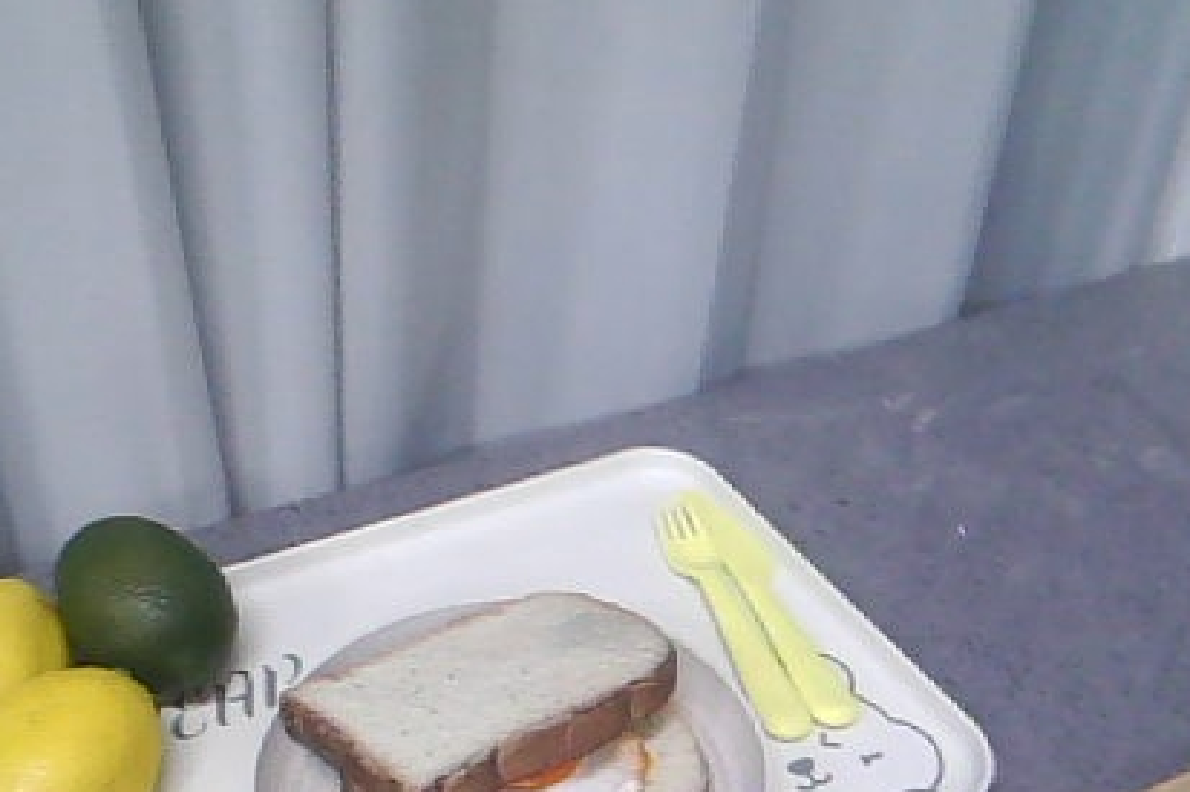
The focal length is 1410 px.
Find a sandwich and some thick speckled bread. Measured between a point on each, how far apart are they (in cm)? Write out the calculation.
Sandwich: pixel (514, 753), depth ≈ 49.7 cm
Thick speckled bread: pixel (522, 684), depth ≈ 52.9 cm
Difference across the image ≈ 2.3 cm
Depth difference = 52.9 - 49.7 = 3.2 cm
Total distance = √(difference across the image² + depth difference²) = √(2.3² + 3.2²) = 3.9 cm
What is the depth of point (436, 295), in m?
0.703
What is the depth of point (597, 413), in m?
0.808
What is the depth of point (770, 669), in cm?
60.9
